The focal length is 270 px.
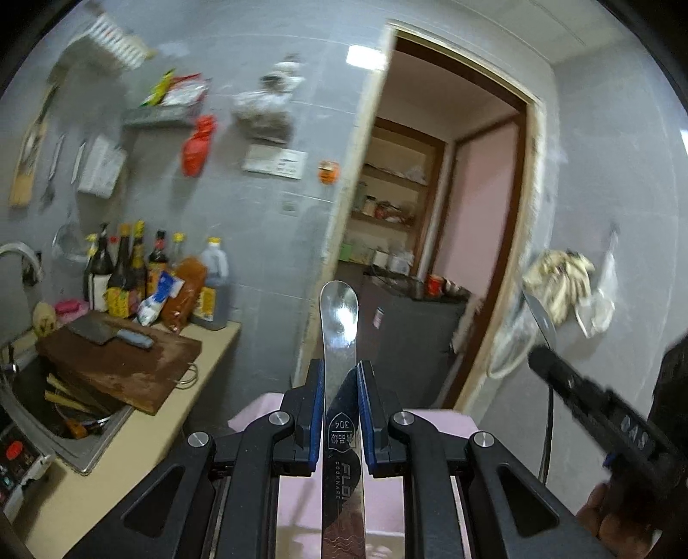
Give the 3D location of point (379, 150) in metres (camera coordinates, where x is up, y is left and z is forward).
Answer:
(1.236, -0.330, 1.923)

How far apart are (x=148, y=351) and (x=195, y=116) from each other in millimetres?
668

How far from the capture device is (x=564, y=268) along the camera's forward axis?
656mm

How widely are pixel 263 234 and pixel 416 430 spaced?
2.412 ft

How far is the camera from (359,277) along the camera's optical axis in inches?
81.90

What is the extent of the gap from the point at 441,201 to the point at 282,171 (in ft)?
5.159

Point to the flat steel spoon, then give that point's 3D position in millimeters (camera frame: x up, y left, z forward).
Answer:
(340,327), at (-13, 0, 126)

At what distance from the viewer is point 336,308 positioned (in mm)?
132

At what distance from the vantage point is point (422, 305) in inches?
48.88

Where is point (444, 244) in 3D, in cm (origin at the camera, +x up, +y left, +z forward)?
(41.0, -77.0, 181.0)

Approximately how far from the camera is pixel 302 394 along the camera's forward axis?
0.093m

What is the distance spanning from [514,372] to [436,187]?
1558 millimetres

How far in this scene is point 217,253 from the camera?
0.662 metres

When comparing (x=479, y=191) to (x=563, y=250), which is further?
(x=479, y=191)

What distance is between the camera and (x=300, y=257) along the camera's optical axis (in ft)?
2.496

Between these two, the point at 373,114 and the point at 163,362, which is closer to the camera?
the point at 163,362

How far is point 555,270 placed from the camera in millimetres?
688
